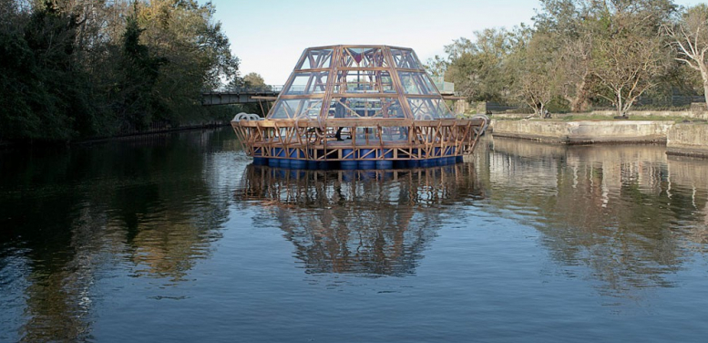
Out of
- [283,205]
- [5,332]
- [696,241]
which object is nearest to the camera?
[5,332]

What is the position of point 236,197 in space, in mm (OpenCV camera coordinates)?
(-3975, 878, 24947)

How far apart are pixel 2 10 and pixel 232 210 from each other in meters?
35.8

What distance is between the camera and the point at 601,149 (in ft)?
167

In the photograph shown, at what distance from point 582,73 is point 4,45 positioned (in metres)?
52.8

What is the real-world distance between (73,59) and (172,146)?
9.52 meters

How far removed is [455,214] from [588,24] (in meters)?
62.0

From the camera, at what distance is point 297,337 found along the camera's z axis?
992 cm

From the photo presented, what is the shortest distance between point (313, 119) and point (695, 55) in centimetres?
4316

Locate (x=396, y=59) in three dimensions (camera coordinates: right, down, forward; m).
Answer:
(2.39, -6.23, 40.99)

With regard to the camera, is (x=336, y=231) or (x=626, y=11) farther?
(x=626, y=11)

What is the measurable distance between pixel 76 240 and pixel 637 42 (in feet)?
191

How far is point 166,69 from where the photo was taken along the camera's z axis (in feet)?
252

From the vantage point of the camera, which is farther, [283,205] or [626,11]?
[626,11]

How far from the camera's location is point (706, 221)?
1923 cm

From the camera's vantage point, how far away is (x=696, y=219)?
19.5m

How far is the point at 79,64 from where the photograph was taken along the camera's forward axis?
55.3 m

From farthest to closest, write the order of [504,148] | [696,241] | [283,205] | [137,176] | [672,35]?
1. [672,35]
2. [504,148]
3. [137,176]
4. [283,205]
5. [696,241]

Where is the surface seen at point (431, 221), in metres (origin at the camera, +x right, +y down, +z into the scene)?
(2.08, 1.33, 19.71)

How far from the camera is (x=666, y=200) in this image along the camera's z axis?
76.3ft

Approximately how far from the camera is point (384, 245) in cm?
1622

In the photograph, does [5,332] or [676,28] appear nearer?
[5,332]

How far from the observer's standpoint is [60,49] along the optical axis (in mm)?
52217
